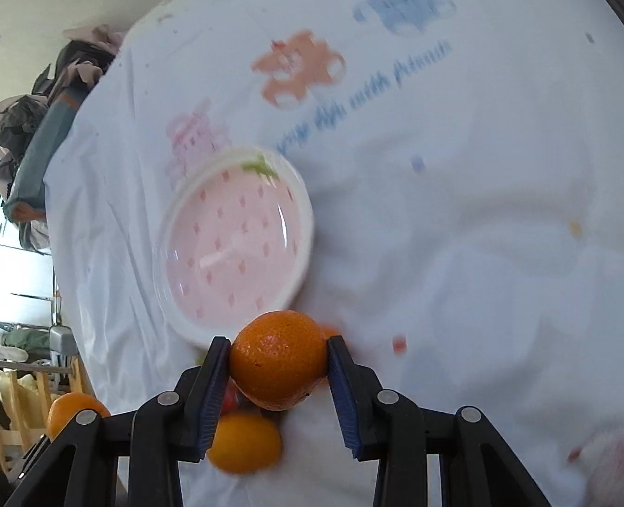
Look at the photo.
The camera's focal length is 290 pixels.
**Question:** Depth estimate for the spot at (325, 440), please. Use a full sentence.
**Answer:** The distance from the camera to the spot at (325, 440) comes out to 18.6 cm.

**Question:** Does the spot at (485, 223) appear deeper in the image than the spot at (196, 340)?
**Answer:** No.

**Question:** How far off is the spot at (232, 464) from whoever took this picture? Use a full sentence.
**Answer:** The range from the camera to the spot at (232, 464) is 17.3 cm.

**Question:** I'd like the distance from the camera to the spot at (291, 39). Use a full sentence.
**Answer:** Measured from the camera, the spot at (291, 39) is 30.4 cm away.

**Question:** Give me the range from the camera to the spot at (102, 339). Use a full sentence.
**Answer:** The distance from the camera to the spot at (102, 339) is 31.9 cm.

**Question:** From this vantage point, how far off is the spot at (66, 306)? Use a full sentence.
**Answer:** The spot at (66, 306) has a depth from the camera of 38.6 cm.

